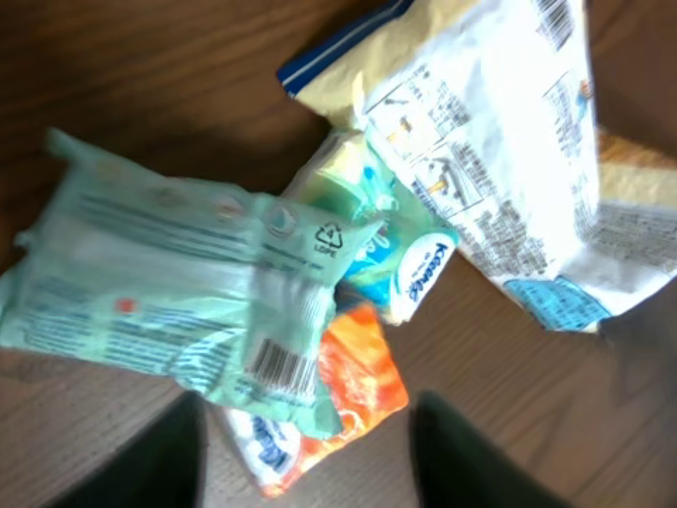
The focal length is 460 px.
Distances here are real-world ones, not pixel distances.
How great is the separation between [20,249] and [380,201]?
0.439 feet

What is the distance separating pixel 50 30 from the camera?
15.4cm

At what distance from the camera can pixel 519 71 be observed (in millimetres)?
180

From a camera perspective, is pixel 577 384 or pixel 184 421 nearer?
pixel 184 421

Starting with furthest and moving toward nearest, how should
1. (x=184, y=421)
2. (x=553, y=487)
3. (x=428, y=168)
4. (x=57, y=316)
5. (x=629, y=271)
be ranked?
(x=553, y=487)
(x=629, y=271)
(x=428, y=168)
(x=57, y=316)
(x=184, y=421)

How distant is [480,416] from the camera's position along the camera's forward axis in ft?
0.86

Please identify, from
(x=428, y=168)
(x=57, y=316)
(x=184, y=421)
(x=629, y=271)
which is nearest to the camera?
(x=184, y=421)

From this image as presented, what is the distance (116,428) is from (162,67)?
14.0 centimetres

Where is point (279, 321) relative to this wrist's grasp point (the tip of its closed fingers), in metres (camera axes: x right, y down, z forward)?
(-0.011, -0.012, 0.055)

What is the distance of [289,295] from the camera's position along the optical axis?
14.8 centimetres

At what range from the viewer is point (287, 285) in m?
0.15

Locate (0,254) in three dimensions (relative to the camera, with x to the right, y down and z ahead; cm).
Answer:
(-11.6, 0.0, 14.7)

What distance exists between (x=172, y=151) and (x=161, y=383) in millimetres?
91

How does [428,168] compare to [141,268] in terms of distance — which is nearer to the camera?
[141,268]

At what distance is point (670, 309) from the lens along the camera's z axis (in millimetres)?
361

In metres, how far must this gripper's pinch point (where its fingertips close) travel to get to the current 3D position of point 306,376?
0.06

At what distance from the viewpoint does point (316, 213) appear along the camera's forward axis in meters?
0.15

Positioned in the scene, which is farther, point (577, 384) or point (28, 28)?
point (577, 384)

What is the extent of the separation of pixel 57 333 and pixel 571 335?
290 millimetres

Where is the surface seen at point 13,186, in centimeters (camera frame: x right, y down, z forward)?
(-11.2, -2.3, 14.9)

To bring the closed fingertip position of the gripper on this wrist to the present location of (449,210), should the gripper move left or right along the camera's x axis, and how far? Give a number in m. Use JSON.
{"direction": "right", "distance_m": 0.056}

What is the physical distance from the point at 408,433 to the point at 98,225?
0.18 meters

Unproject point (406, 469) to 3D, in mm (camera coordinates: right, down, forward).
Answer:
(35, 111, 238)

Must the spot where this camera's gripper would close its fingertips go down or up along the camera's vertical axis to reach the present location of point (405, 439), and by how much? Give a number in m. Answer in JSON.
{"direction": "down", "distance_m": 0.061}

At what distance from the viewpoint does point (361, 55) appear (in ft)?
0.61

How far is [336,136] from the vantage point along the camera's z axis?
0.19m

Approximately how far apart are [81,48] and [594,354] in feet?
1.10
